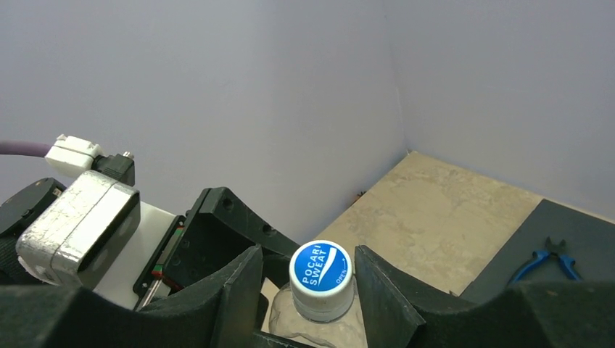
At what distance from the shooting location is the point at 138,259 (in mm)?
169

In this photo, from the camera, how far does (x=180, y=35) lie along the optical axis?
507mm

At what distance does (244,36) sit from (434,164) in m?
0.59

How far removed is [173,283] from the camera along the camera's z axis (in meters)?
0.17

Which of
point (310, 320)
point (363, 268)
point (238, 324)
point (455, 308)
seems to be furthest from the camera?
point (310, 320)

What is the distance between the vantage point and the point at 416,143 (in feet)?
2.97

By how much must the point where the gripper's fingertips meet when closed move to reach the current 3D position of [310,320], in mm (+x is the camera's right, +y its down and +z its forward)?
(1, 36, 11)

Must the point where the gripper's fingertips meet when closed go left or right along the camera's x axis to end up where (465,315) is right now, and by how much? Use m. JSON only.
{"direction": "right", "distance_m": 0.023}

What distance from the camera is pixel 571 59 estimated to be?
50.6 centimetres

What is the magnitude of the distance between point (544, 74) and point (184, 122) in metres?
0.64

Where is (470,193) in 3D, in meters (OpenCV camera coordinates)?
(0.378, 0.040, 0.754)

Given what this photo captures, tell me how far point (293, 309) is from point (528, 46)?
616 millimetres

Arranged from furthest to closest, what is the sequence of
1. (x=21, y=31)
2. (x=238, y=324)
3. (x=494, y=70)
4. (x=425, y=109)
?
(x=425, y=109) → (x=494, y=70) → (x=21, y=31) → (x=238, y=324)

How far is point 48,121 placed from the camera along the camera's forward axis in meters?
0.45

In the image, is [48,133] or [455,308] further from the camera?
[48,133]

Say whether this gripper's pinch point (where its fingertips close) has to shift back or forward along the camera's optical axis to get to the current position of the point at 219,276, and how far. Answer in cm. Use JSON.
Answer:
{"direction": "back", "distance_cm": 4.9}

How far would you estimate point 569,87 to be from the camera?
1.740ft

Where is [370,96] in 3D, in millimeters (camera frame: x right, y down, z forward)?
(145, -204, 790)

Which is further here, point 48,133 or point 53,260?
point 48,133

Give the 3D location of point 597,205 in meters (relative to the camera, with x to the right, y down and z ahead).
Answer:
(0.559, 0.055, 0.612)

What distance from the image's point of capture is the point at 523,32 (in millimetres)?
536

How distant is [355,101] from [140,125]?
1.552ft

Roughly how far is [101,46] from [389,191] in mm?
686

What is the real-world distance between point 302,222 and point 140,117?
43.9 centimetres

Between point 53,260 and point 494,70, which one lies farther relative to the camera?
point 494,70

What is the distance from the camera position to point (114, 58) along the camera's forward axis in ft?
1.53

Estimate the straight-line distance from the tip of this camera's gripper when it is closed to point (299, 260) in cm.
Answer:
0.7
